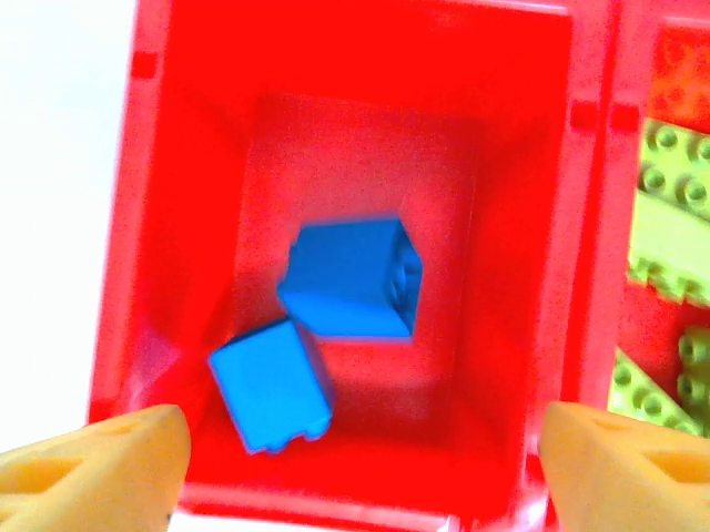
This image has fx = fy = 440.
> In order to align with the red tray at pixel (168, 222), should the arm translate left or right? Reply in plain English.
The red tray at pixel (168, 222) lies to the gripper's left.
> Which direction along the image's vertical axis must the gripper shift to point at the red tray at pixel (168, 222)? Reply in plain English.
For the fingers to point right at the red tray at pixel (168, 222), the wrist-cam view says move up.
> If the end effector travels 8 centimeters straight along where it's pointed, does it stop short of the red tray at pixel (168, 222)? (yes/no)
No
